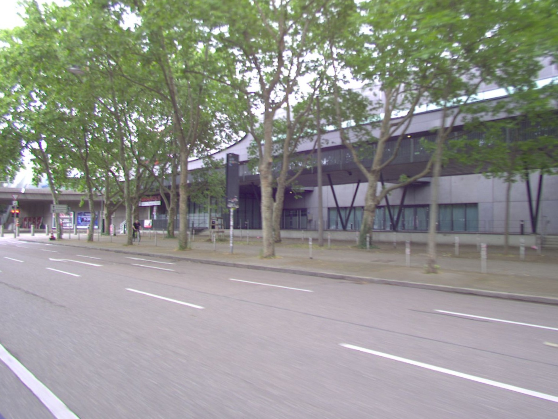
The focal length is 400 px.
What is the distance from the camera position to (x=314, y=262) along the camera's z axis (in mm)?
15426

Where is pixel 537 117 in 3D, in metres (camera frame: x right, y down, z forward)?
(11.89, -4.11, 17.61)

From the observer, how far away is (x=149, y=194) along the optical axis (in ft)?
159

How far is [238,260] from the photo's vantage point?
16790 mm

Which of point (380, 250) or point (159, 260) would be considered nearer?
point (159, 260)

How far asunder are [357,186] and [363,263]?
99.1 feet

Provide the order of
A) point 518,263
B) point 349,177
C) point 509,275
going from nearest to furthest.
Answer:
point 509,275, point 518,263, point 349,177

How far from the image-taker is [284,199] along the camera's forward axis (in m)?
52.4

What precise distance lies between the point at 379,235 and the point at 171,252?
47.9 ft

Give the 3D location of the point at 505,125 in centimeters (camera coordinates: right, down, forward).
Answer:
(883, -318, 1497)

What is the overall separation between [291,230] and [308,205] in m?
15.3

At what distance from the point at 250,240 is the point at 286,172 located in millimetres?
7930

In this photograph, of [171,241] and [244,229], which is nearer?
[171,241]

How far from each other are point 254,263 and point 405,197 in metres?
20.8

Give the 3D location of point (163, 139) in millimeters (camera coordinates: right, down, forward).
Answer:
(-11021, -6439, 38644)

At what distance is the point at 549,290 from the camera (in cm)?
885

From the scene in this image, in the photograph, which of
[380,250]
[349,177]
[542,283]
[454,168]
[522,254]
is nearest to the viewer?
[542,283]

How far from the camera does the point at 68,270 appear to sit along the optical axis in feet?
41.8

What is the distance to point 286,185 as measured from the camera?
89.4 ft

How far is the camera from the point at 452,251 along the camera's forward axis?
1892cm

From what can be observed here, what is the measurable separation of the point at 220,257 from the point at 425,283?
10.7 meters

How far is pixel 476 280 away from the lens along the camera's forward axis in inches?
405

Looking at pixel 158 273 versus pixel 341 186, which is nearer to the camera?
pixel 158 273
